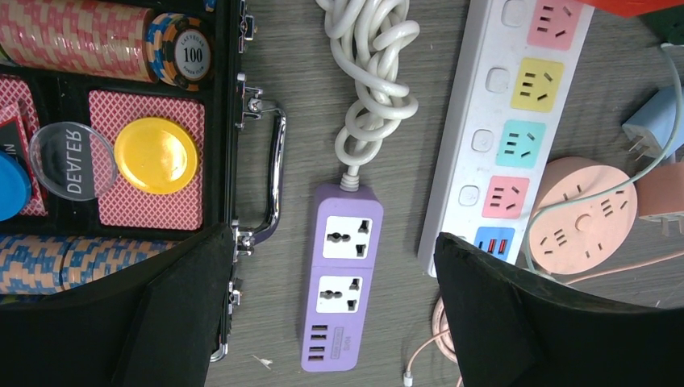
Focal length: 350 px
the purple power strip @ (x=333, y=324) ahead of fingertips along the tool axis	1.9 centimetres
